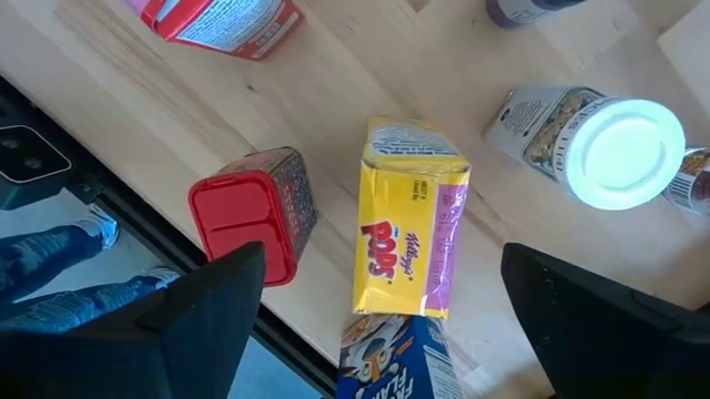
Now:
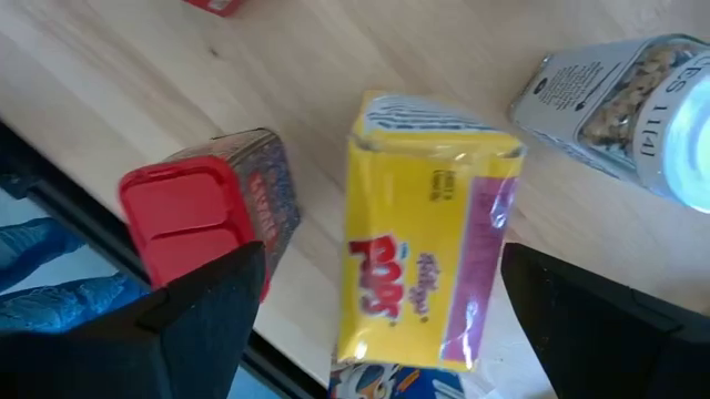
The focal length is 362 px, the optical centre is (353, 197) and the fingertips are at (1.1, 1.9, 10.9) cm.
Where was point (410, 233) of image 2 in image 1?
[400, 220]
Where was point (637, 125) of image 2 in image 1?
[554, 150]
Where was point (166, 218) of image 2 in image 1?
[224, 216]
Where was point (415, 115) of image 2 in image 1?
[403, 145]
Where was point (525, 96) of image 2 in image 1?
[495, 122]
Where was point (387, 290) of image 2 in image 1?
[386, 258]
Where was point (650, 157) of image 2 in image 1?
[560, 172]
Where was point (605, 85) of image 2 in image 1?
[541, 119]
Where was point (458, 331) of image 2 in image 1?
[434, 287]
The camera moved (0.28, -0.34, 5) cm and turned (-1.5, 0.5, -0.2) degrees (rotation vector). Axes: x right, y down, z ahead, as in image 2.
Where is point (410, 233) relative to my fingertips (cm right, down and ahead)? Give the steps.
Same point in image 1: (400, 220)
Lens distortion: small
Corrected for the turn = (400, 220) rotated by (1.5, -0.5, 0.2) degrees = (397, 211)
Shift in y = 211 - 233 = -22 px
Pixels from centre = 211 - 197 = 14 px
Depth = (focal length * move down - pixels from centre * move ahead) / shift = (362 * (-0.34) - 14 * 5) / (-22) = (-123.08 - 70) / (-22) = -193.08 / (-22) = 8.8 cm
Right of the camera = (x - centre x) * depth / focal length = (410 - 353) * 8.8 / 362 = 1.4 cm
Down from the camera = (y - centre y) * depth / focal length = (233 - 197) * 8.8 / 362 = 0.9 cm
Offset = (right, down, depth) - fingertips = (1.4, 0.9, 8.8) - (1.1, 1.9, 10.9) = (0.3, -1.0, -2.1) cm
If I closed now, would that point be between the fingertips? maybe
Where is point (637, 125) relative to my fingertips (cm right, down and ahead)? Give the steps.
Same point in image 1: (554, 150)
Lens distortion: small
Corrected for the turn = (554, 150) rotated by (1.5, -0.5, 0.2) degrees = (551, 141)
Shift in x = 551 - 637 = -86 px
Pixels from centre = 551 - 353 = 198 px
Depth = (focal length * move right - pixels from centre * move ahead) / shift = (362 * 0.28 - 198 * 5) / (-86) = (101.36 - 990) / (-86) = -888.64 / (-86) = 10.3 cm
Right of the camera = (x - centre x) * depth / focal length = (637 - 353) * 10.3 / 362 = 8.1 cm
Down from the camera = (y - centre y) * depth / focal length = (125 - 197) * 10.3 / 362 = -2.0 cm
Offset = (right, down, depth) - fingertips = (8.1, -2.0, 10.3) - (1.1, 1.9, 10.9) = (7.0, -3.9, -0.6) cm
If I closed now, would that point be between the fingertips? no
